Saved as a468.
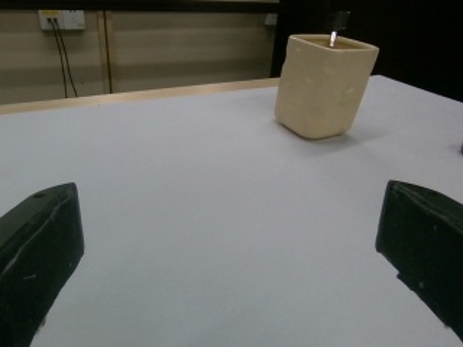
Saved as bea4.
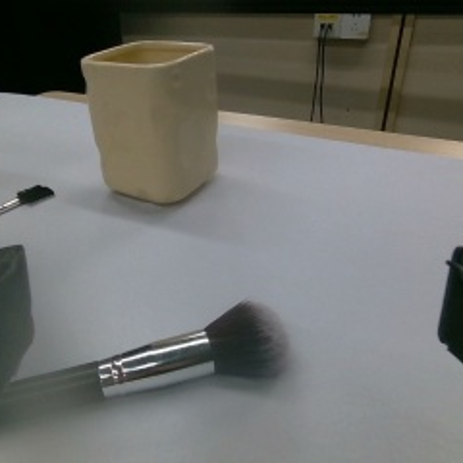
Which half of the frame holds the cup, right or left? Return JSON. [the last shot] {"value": "left"}
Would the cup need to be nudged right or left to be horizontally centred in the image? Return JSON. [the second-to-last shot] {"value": "left"}
